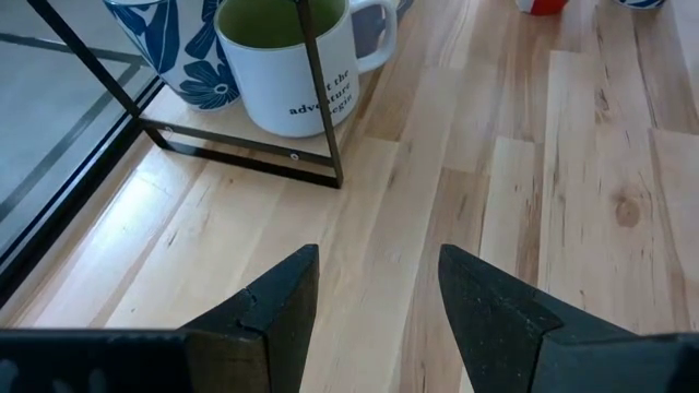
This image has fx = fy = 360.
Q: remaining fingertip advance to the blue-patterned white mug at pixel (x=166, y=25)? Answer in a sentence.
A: Counting only the direction the gripper points, the blue-patterned white mug at pixel (x=166, y=25) is ahead of the jaw tips by 6.6 inches.
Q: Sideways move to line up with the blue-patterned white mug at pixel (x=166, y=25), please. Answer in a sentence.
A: The left-right offset of the blue-patterned white mug at pixel (x=166, y=25) with respect to the end effector is 5.4 inches to the left.
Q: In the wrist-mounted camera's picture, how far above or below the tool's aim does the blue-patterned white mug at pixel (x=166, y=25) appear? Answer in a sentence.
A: To line the gripper up with the blue-patterned white mug at pixel (x=166, y=25) in its own frame, it must move 3.4 inches up.
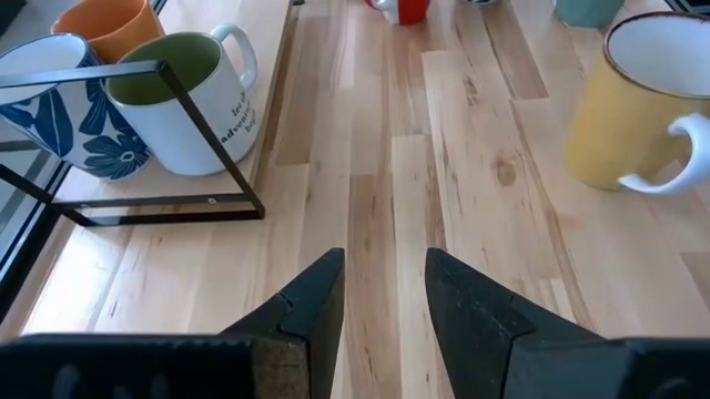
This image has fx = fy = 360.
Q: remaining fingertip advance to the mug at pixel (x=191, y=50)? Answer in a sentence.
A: Counting only the direction the gripper points, the mug at pixel (x=191, y=50) is ahead of the jaw tips by 9.2 inches.
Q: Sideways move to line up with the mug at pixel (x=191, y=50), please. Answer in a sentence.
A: The left-right offset of the mug at pixel (x=191, y=50) with respect to the end effector is 6.0 inches to the left.
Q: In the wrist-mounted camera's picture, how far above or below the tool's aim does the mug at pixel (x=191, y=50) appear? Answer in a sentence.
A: To line the gripper up with the mug at pixel (x=191, y=50) in its own frame, it must move 2.9 inches up.
